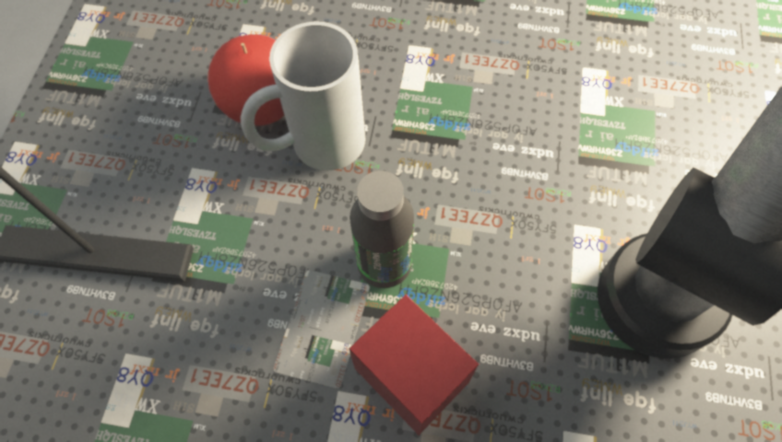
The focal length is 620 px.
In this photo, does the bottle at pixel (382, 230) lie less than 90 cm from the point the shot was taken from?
Yes
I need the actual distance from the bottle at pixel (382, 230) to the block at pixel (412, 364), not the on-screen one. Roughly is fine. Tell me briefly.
Just about 9 cm.
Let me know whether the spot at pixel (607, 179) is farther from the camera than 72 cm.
No
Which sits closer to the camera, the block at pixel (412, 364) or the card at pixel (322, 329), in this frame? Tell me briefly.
The block is closer.
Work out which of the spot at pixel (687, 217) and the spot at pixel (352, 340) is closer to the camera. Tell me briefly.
the spot at pixel (687, 217)
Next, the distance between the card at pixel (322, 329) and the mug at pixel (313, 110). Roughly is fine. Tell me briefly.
Around 17 cm, point to point.
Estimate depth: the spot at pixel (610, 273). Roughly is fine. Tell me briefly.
Estimated at 47 cm.
